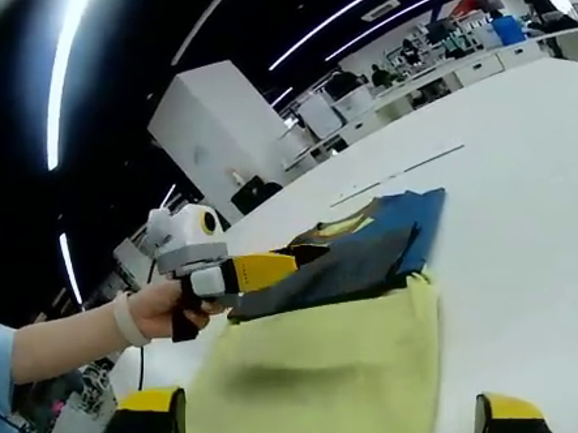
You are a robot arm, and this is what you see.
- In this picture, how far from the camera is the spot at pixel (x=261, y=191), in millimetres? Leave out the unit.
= 2846
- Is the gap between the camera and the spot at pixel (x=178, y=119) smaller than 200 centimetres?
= No
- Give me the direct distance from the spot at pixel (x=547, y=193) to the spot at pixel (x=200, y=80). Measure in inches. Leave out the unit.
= 132.7
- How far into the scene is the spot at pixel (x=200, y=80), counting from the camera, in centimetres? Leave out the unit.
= 284.4
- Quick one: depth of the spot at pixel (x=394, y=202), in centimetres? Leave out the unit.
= 35.5
